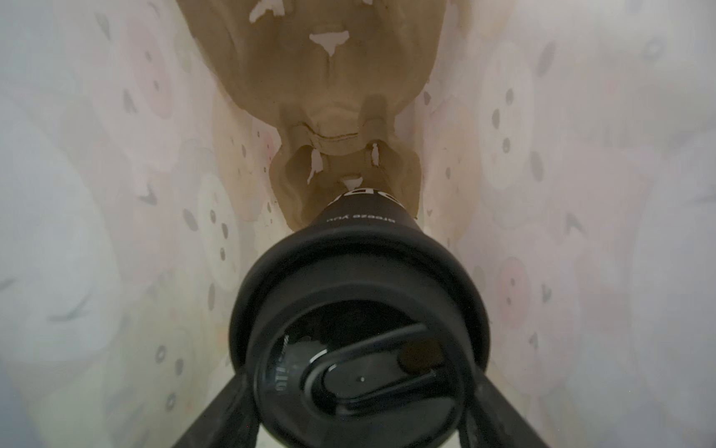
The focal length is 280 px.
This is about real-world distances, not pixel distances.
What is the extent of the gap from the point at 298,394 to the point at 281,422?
0.011 metres

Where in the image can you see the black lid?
(350, 390)

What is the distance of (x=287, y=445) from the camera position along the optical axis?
3.43 inches

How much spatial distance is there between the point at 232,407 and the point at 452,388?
0.059m

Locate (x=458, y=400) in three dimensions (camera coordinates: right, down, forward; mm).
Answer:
(28, 46, 80)

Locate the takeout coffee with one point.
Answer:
(360, 277)

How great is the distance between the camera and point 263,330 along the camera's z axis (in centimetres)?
7.4

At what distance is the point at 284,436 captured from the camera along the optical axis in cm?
8.6

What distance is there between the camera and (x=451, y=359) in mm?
75

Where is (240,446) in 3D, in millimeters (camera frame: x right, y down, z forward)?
(-33, 58, 79)

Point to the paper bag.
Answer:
[89, 191]

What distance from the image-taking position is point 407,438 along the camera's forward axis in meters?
0.086

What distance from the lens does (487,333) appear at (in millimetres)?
88

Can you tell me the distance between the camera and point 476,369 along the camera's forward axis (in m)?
0.081

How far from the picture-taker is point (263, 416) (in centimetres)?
8.4

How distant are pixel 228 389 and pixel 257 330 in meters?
0.019

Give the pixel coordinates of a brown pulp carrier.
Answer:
(340, 82)
